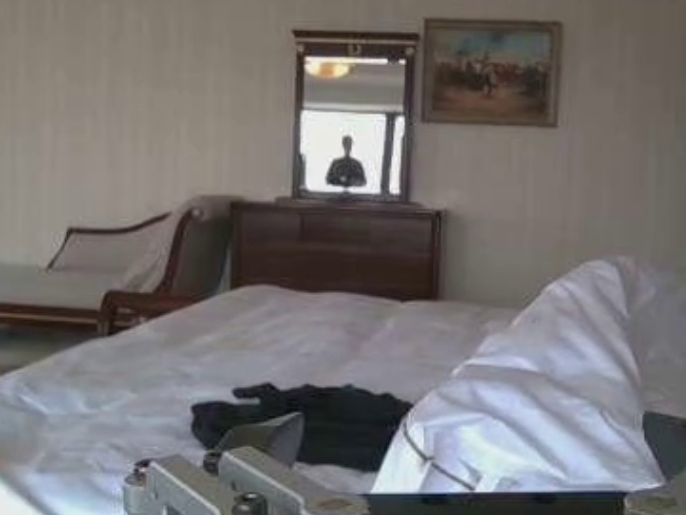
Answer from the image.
Of point (x=607, y=221) and the clothes at (x=346, y=422), the more distant from the viewpoint is point (x=607, y=221).
Between point (x=557, y=301) and point (x=320, y=156), the nearer to the camera turns out to be point (x=557, y=301).
The camera sees point (x=567, y=381) at a depth of 3.2 feet.
